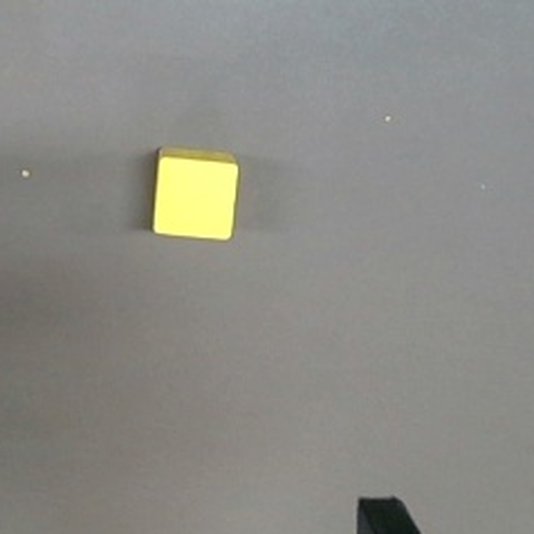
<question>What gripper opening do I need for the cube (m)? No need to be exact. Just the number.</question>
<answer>0.05</answer>
